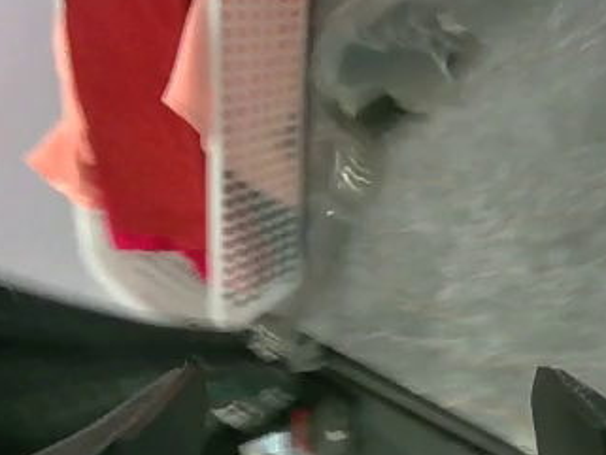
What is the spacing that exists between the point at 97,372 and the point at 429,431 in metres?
0.396

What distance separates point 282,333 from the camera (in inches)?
26.64

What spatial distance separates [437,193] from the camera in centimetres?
48.6

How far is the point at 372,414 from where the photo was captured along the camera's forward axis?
58.4 cm

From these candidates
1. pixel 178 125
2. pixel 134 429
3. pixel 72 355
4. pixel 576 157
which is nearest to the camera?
pixel 134 429

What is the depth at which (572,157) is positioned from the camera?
0.397 meters

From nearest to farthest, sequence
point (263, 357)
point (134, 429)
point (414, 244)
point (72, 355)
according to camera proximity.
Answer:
point (134, 429) → point (72, 355) → point (263, 357) → point (414, 244)

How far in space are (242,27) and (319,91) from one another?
92mm

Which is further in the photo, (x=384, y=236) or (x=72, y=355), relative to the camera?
(x=384, y=236)

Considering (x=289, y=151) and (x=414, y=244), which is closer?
(x=414, y=244)

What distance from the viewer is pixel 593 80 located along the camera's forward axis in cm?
37.9

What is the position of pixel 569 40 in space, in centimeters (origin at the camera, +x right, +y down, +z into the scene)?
(14.1, -9.9, 38.7)

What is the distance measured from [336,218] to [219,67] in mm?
156

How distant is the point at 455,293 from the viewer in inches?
19.19

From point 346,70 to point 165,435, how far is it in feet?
1.464

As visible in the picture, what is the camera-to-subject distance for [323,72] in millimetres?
560

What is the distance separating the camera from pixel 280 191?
22.72 inches

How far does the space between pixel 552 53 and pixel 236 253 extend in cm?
26.2

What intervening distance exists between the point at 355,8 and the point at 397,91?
0.224 feet

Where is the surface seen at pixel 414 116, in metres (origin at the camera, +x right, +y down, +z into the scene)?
(0.074, -0.073, 0.491)

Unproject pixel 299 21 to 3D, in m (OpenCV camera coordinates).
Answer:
(-0.002, -0.148, 0.547)

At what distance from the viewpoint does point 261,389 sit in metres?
0.198

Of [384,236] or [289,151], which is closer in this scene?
[384,236]
